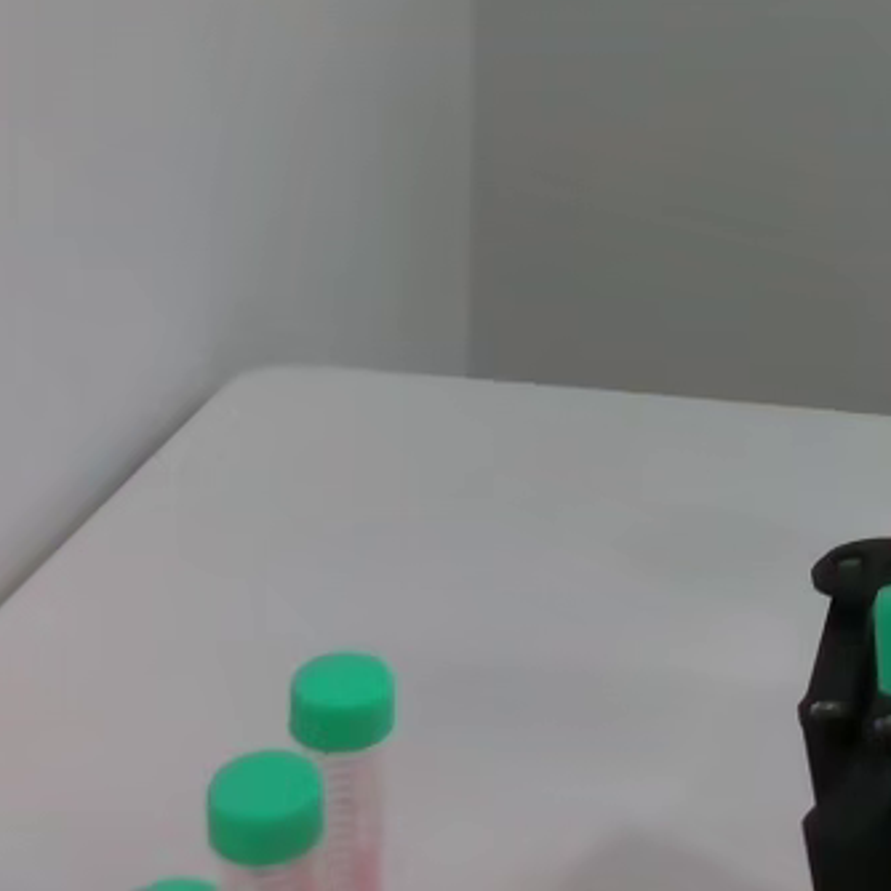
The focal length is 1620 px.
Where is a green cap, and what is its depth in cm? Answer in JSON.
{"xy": [340, 694], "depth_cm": 35.2}
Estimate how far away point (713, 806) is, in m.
0.529
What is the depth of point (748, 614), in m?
0.637
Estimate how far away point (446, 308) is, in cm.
113.9
